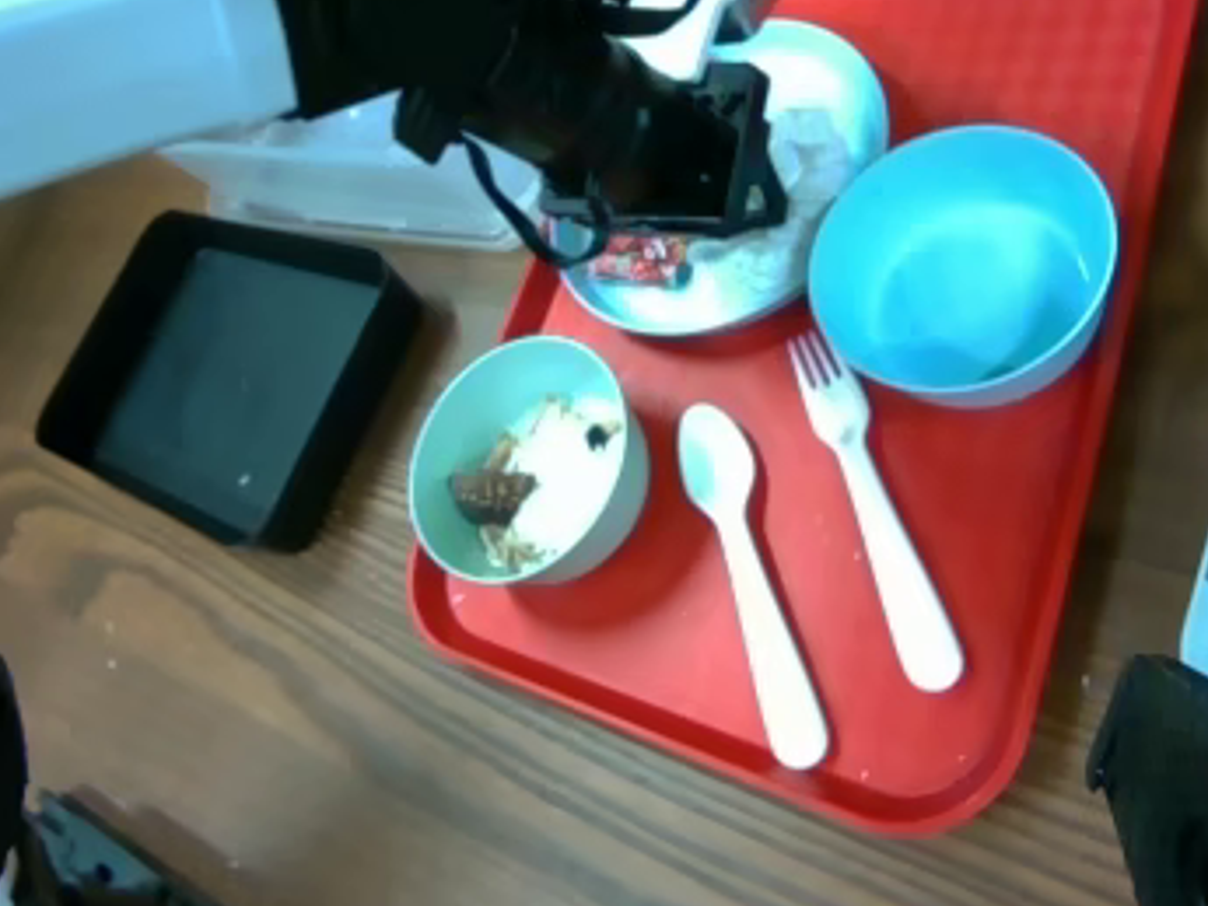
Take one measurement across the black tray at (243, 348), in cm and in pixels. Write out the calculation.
True size ≈ 18.9 cm
Edge pixels: (162, 506), (296, 237)
Apparent size = sqrt((296 - 162)^2 + (506 - 237)^2) = 301 px
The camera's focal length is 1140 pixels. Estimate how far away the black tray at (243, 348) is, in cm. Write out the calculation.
Depth = focal length * true size / apparent size = 1140 * 18.9 / 301 = 71.6 cm
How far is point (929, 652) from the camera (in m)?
0.421
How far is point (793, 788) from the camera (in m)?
0.421
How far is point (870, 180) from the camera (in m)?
0.487
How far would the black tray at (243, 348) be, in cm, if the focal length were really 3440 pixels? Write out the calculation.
Depth = focal length * true size / apparent size = 3440 * 18.9 / 301 = 216.0 cm
